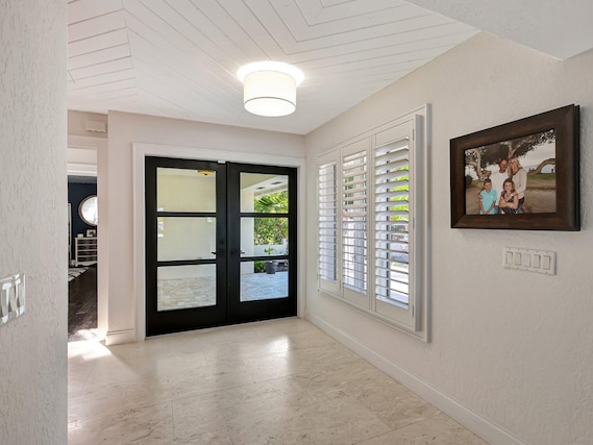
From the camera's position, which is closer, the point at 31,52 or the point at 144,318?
the point at 31,52

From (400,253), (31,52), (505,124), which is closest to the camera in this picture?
(31,52)

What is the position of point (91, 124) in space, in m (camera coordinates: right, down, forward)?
(-2.11, -1.01, 3.55)

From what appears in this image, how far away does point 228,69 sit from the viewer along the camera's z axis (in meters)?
2.48

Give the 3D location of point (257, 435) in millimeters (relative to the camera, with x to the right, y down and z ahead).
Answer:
(-229, 1277, 2036)

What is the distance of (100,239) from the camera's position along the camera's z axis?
11.7 feet

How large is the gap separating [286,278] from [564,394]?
318 centimetres

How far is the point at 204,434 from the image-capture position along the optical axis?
6.71ft

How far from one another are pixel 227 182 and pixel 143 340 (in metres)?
1.94

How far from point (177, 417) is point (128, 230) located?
2036mm

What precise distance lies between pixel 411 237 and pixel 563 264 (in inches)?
38.4

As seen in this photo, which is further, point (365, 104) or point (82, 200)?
point (82, 200)

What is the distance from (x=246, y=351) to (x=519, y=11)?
3.17m

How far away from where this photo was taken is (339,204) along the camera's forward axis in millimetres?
3481

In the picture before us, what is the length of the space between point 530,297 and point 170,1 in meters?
2.41

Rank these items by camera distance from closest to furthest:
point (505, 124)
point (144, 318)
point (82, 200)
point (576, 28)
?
point (576, 28)
point (505, 124)
point (144, 318)
point (82, 200)

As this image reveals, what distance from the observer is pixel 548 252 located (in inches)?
64.8

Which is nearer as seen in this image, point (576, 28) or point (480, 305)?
point (576, 28)

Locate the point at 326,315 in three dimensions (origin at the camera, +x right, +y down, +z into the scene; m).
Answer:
(0.35, 1.05, 3.82)

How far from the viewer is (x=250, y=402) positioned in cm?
238

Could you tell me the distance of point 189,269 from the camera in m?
3.92

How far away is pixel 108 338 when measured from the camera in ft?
11.5

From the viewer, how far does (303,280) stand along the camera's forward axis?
4366 mm
